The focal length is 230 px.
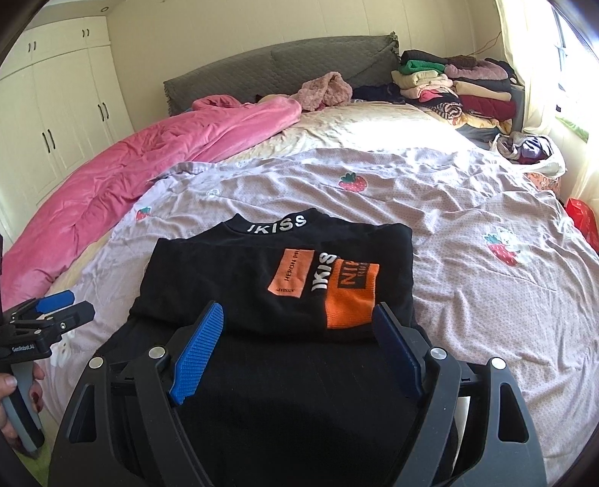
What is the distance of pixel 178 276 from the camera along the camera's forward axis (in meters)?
0.289

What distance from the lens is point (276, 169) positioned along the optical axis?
1.794ft

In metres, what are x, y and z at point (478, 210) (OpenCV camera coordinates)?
(0.289, -0.053, 0.292)

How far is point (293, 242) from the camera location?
1.086 ft

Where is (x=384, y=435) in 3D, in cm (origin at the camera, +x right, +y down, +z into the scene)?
(6.5, 14.6, 12.3)

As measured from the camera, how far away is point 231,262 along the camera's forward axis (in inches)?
12.09

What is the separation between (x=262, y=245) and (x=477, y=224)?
0.341 metres

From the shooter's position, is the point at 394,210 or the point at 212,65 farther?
the point at 212,65

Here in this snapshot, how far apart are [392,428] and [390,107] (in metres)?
1.494

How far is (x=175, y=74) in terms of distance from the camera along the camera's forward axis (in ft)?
5.399

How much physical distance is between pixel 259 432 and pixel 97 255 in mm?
585

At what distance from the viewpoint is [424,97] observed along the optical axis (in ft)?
3.830

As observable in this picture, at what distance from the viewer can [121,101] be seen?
174.0 cm

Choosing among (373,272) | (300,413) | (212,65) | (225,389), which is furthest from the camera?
(212,65)

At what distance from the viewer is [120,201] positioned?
0.641m

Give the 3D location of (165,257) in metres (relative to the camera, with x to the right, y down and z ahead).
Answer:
(-0.213, 0.022, 0.327)

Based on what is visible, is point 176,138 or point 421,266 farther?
point 176,138

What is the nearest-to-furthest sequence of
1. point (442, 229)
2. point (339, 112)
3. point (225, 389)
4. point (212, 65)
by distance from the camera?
point (225, 389) < point (442, 229) < point (339, 112) < point (212, 65)

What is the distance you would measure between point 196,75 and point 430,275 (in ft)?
7.723

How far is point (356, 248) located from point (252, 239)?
157mm

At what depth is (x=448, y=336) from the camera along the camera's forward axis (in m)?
0.183

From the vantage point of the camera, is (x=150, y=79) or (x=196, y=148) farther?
(x=150, y=79)

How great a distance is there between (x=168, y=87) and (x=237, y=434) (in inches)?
100.39
